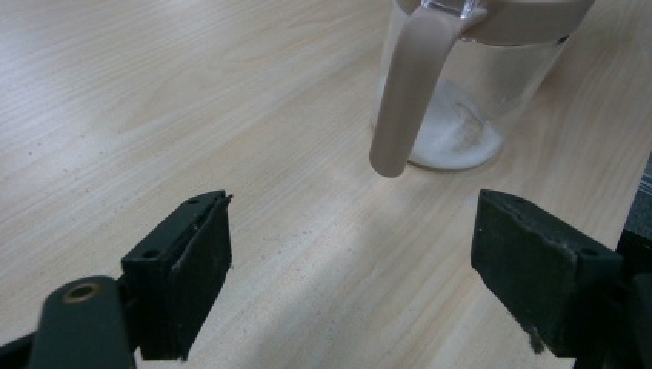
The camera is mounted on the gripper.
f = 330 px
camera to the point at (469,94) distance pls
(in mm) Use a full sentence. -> In this image, the depth of the point at (469,94) is roughly 151 millimeters.
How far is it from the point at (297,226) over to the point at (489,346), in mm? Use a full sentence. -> distance from the point at (297,226) to the point at (489,346) is roughly 96 millimeters
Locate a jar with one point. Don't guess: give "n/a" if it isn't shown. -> (462,116)
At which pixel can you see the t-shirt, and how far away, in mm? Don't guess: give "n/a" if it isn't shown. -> n/a
